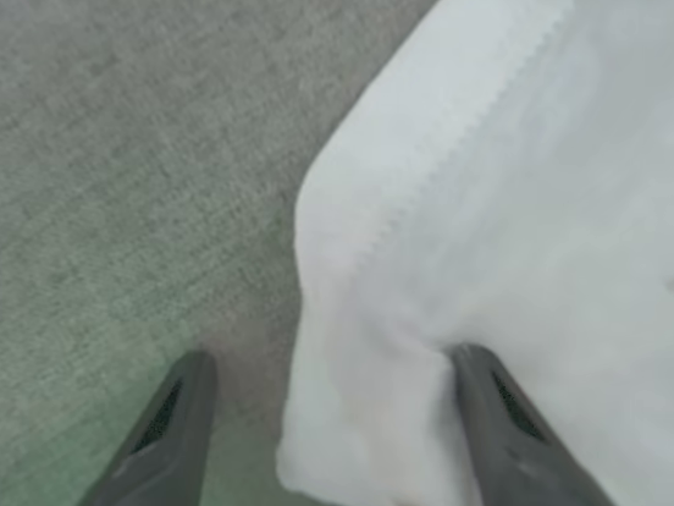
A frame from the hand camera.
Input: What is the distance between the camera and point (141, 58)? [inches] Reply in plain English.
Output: The distance between the camera and point (141, 58) comes out to 4.2 inches.
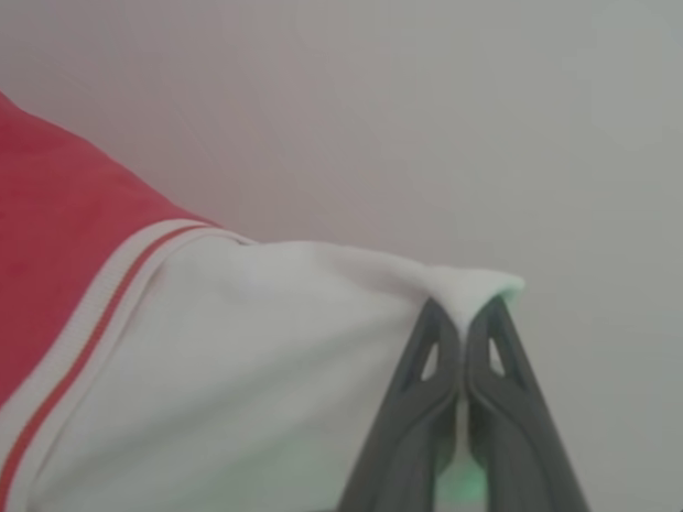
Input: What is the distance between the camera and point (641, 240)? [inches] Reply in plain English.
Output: The distance between the camera and point (641, 240) comes out to 10.9 inches.
